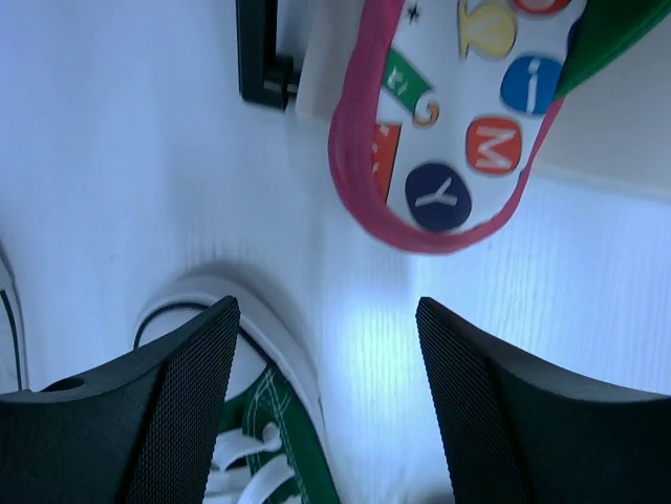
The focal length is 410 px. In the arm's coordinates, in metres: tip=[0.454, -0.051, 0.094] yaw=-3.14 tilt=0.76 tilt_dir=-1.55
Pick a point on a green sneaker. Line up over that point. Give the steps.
Green sneaker: at (268, 459)
Where the gripper would land: (331, 270)
Offset right in the picture ≈ -0.027 m
Offset up in the picture ≈ -0.079 m
Picture right, in the arm's axes = (cos(yaw), sin(yaw)) = (cos(-3.14), sin(-3.14)) = (-1.000, -0.002)
Picture up, in the arm's axes = (-sin(yaw), cos(yaw)) = (0.002, -1.000)
Move = offset right * picture right + offset up * picture up = -0.027 * (-1.000, -0.002) + (-0.079) * (0.002, -1.000) = (0.027, 0.079) m
Goal = tip + move = (0.454, -0.051) + (0.027, 0.079) = (0.481, 0.028) m
Distance to move = sqrt(0.027^2 + 0.079^2) = 0.083 m
Lined up already (within 0.02 m)? 0.083 >= 0.02, so no
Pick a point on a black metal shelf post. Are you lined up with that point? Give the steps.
Black metal shelf post: at (266, 76)
Where the gripper would land: (331, 270)
Offset right in the picture ≈ -0.029 m
Offset up in the picture ≈ 0.093 m
Picture right, in the arm's axes = (cos(yaw), sin(yaw)) = (cos(-3.14), sin(-3.14)) = (-1.000, -0.002)
Picture up, in the arm's axes = (-sin(yaw), cos(yaw)) = (0.002, -1.000)
Move = offset right * picture right + offset up * picture up = -0.029 * (-1.000, -0.002) + 0.093 * (0.002, -1.000) = (0.029, -0.093) m
Goal = tip + move = (0.454, -0.051) + (0.029, -0.093) = (0.483, -0.144) m
Distance to move = sqrt(0.029^2 + (-0.093)^2) = 0.097 m
Lined up (within 0.02 m)? 0.097 >= 0.02, so no
